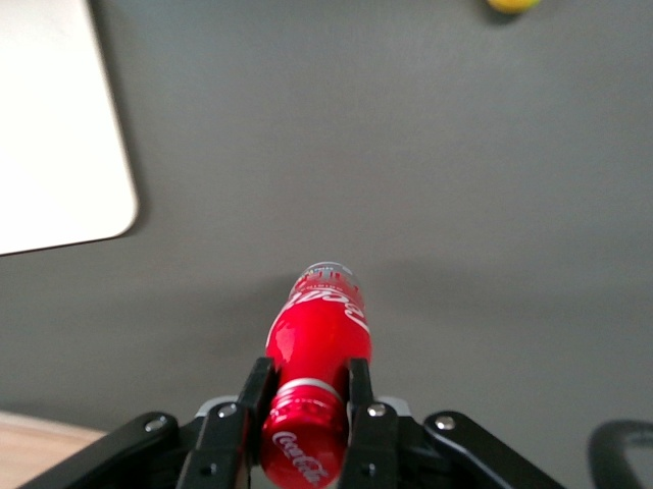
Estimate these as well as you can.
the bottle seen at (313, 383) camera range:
0.131 m
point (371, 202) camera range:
0.383 m
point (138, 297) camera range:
0.398 m
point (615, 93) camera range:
0.366 m
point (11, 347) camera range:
0.407 m
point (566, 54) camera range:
0.360 m
